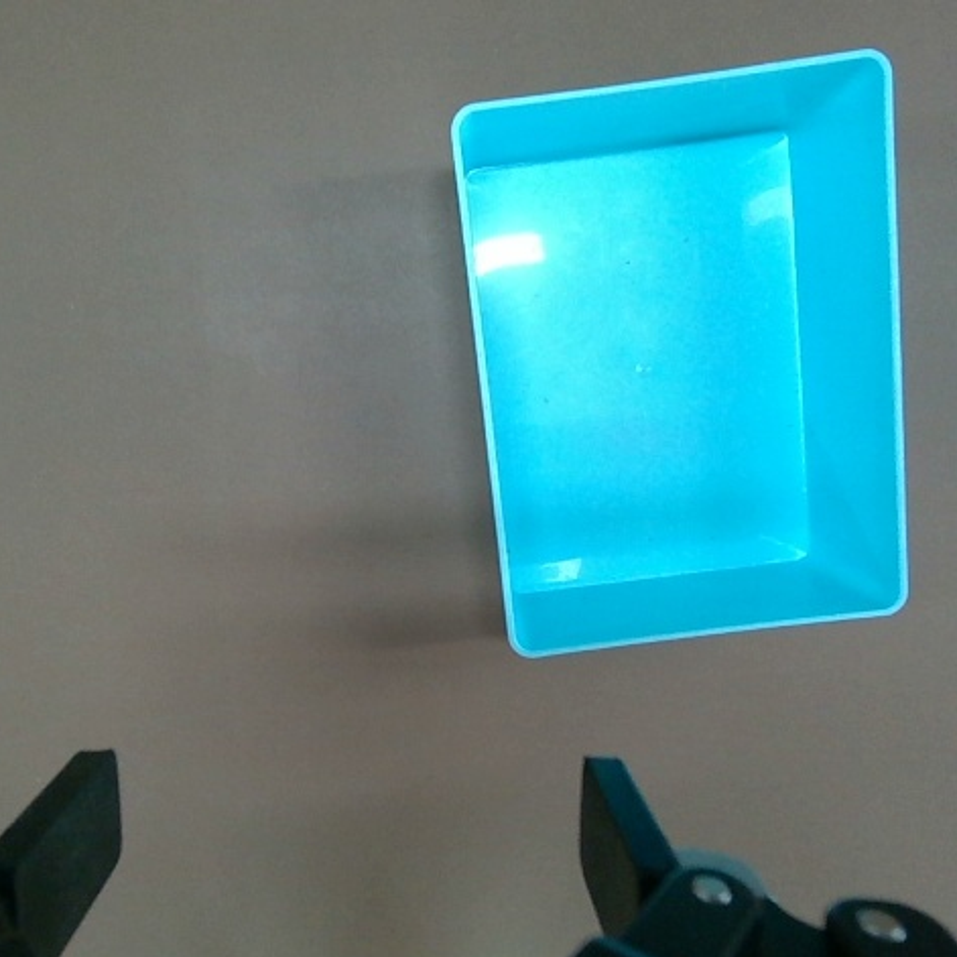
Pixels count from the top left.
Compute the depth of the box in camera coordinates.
48.0 cm
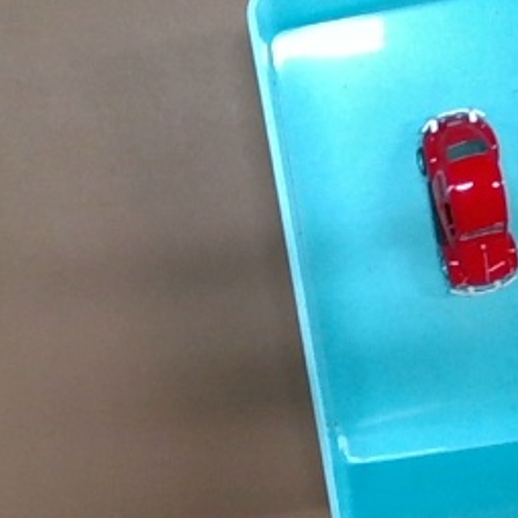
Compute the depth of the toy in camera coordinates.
47.3 cm
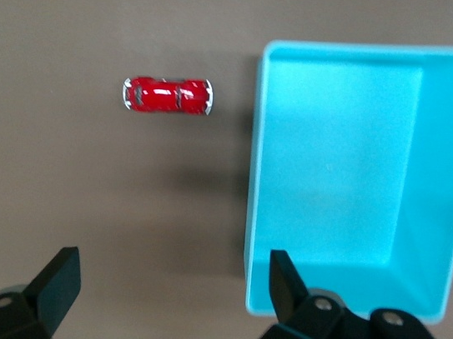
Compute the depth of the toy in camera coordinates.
39.7 cm
